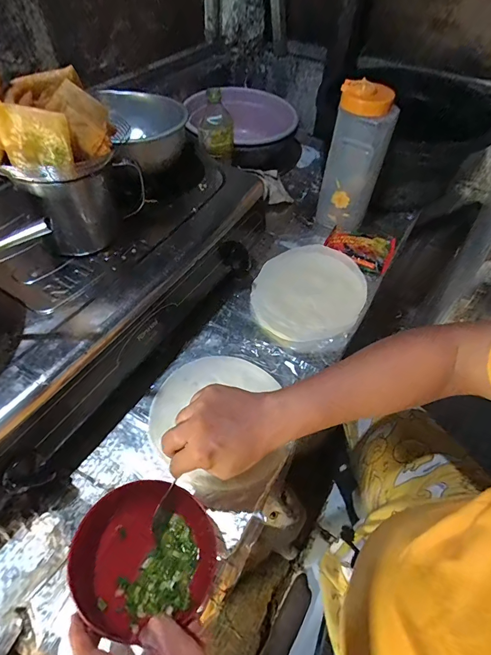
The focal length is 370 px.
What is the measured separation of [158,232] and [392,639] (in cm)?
60.0

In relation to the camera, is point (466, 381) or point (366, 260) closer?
point (466, 381)

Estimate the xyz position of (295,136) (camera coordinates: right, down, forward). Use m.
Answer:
(0.154, -0.593, 1.135)

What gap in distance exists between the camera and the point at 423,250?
1.25 m

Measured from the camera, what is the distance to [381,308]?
159.6 centimetres

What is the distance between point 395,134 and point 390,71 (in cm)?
46.0

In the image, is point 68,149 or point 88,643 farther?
point 68,149

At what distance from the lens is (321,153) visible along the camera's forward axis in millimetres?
1081

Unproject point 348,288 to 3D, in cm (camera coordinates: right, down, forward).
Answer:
(20.9, -7.9, 74.2)

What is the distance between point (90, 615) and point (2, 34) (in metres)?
0.95

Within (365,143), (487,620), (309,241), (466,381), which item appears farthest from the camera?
(309,241)

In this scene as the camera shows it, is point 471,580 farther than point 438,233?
No

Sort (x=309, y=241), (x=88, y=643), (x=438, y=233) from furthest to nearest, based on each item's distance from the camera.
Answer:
(x=438, y=233) → (x=309, y=241) → (x=88, y=643)

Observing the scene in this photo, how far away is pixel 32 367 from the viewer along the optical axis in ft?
1.34

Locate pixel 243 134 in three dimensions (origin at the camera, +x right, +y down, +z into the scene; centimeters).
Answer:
(-0.6, -57.9, 109.9)

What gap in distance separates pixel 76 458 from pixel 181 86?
1.08 m

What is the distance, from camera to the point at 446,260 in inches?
49.93

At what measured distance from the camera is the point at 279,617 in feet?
2.94

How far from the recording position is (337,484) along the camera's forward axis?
1.07 m

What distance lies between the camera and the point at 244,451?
1.173 feet

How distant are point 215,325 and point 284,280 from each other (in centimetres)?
17.7

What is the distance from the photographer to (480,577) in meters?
0.28

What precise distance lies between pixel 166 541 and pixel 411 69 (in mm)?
1215
